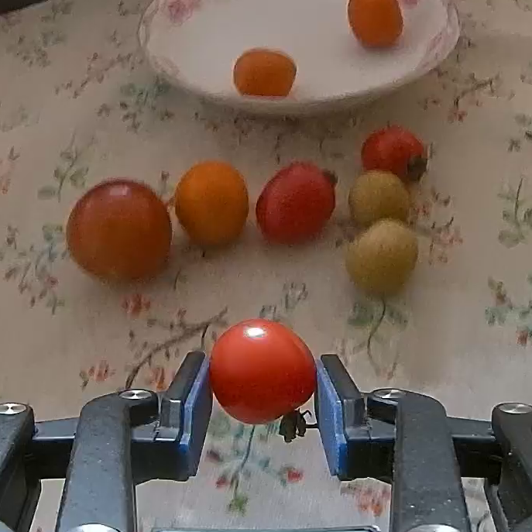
Pushing the red cherry tomato at (262, 370) to the large tomato at (120, 228) moves it, in depth from the camera, farther
the location of the white floral plate at (189, 20) relative to the orange fruit at (211, 203), in camera left/right, up/down, forward/back: 2.6 cm left, 12.2 cm up and 11.2 cm forward
In this photo, the way the large tomato at (120, 228) must go, left or right, to reach the orange fruit at (211, 203) is right.
Toward the large tomato at (120, 228), the red cherry tomato at (262, 370) must move in the image in this vertical direction: up.
If the robot picked up the red cherry tomato at (262, 370), it would carry it to the large tomato at (120, 228) by moving it to the left in the frame.
